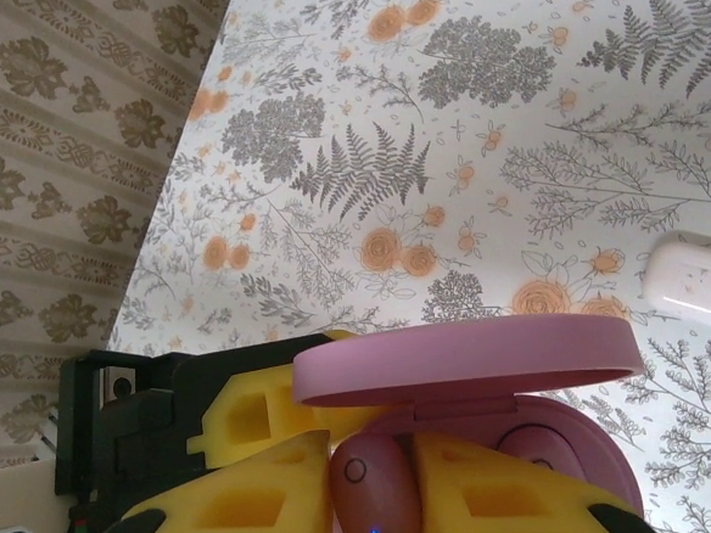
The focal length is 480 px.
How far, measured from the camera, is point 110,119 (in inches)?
24.98

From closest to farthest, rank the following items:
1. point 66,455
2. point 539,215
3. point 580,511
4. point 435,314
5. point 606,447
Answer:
point 580,511 → point 606,447 → point 66,455 → point 539,215 → point 435,314

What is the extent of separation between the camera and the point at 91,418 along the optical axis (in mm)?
120

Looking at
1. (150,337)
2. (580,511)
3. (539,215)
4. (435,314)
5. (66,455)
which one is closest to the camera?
(580,511)

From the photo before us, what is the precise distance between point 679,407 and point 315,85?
1.447ft

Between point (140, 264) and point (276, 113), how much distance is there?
0.874ft

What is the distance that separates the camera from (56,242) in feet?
2.02

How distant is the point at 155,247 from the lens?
2.008ft

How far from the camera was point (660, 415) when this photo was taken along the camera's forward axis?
28.7cm

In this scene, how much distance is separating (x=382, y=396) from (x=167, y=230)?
0.58 m

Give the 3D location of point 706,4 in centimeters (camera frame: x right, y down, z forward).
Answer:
(24.6, -18.4, 32.6)

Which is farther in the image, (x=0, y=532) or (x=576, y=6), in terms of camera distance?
(x=576, y=6)

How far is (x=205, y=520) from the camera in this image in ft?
0.21

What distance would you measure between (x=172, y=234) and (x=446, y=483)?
585 mm

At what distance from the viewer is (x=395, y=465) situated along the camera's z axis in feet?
0.26

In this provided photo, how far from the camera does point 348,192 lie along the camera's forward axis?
461 millimetres

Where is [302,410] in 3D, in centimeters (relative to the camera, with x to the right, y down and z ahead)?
(-1.2, 3.2, 10.6)

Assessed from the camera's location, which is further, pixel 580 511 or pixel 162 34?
pixel 162 34

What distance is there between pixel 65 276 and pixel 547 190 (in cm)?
60.3

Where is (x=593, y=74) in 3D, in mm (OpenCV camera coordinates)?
(182, -147, 358)

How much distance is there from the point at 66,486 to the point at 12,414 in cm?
65.0

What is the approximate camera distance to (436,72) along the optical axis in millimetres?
437

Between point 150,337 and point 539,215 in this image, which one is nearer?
point 539,215
